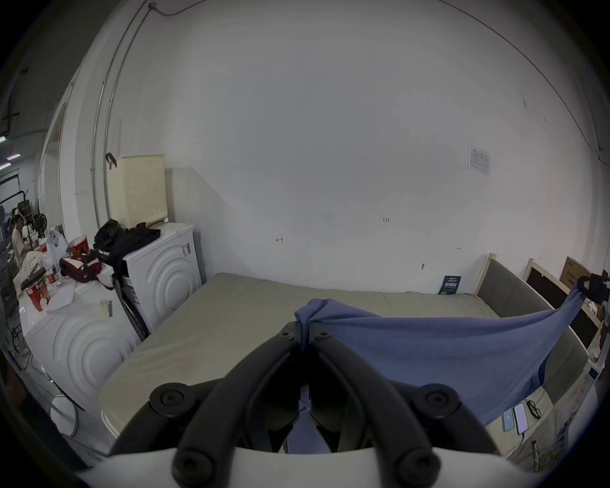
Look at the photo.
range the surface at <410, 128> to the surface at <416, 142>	0.091 metres.
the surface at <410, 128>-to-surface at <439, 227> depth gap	0.166 metres.
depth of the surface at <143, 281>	0.696 metres.
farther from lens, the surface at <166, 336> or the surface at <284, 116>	The surface at <284, 116>.
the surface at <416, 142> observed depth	0.849 metres.
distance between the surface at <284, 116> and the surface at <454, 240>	1.342 metres.
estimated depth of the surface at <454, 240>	0.998 metres.
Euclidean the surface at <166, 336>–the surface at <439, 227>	1.617 metres.
